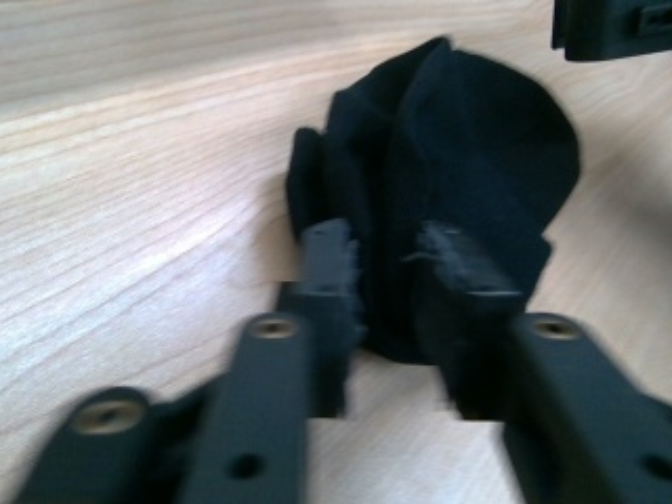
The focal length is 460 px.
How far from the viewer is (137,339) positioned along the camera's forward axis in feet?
0.326

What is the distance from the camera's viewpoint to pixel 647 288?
0.663 feet

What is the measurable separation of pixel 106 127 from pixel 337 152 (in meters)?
0.063

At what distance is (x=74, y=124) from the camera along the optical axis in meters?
0.116

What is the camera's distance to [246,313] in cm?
11.3

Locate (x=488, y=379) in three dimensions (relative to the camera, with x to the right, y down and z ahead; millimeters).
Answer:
(24, 20, 72)

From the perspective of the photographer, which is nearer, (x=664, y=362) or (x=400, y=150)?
(x=400, y=150)

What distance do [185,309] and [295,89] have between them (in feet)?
0.292

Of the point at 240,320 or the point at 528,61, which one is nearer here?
the point at 240,320

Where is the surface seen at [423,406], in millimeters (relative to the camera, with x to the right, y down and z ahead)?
(24, 42, 124)

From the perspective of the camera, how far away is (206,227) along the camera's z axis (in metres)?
0.119

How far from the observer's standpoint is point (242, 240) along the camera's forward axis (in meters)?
0.122

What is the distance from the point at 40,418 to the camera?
3.38 inches

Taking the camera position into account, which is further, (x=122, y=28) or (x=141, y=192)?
(x=122, y=28)

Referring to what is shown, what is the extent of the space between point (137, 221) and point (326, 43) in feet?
0.360

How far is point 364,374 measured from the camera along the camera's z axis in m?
0.121

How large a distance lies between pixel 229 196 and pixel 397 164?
50 millimetres
